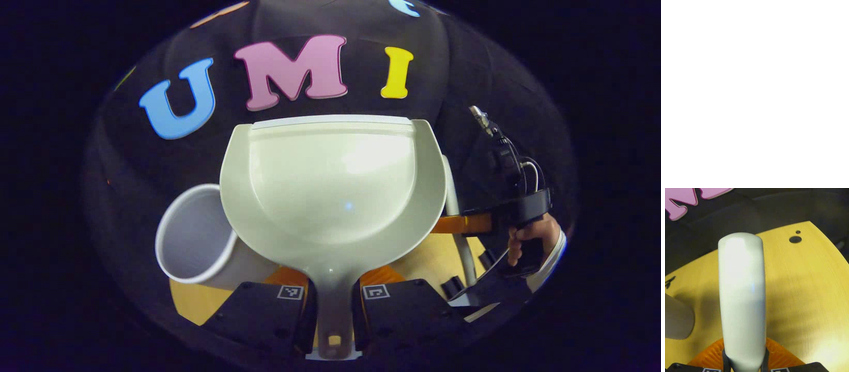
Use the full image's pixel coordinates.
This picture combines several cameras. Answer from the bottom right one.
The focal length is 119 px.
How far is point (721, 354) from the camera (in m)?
0.095
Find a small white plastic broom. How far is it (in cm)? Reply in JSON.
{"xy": [742, 302], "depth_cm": 8.8}
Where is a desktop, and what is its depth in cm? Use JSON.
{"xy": [821, 302], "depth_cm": 28.1}
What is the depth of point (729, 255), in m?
0.088
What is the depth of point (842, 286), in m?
0.267
